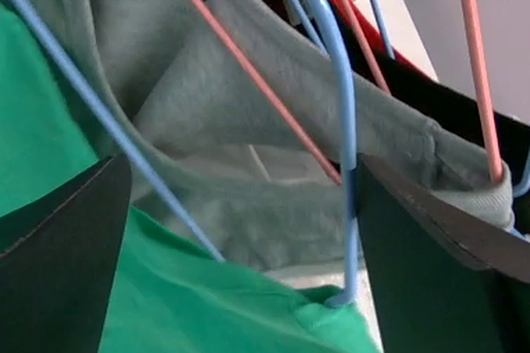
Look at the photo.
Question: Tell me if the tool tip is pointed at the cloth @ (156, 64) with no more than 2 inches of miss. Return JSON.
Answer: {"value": false}

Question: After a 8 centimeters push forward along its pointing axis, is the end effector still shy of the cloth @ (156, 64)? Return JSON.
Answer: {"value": true}

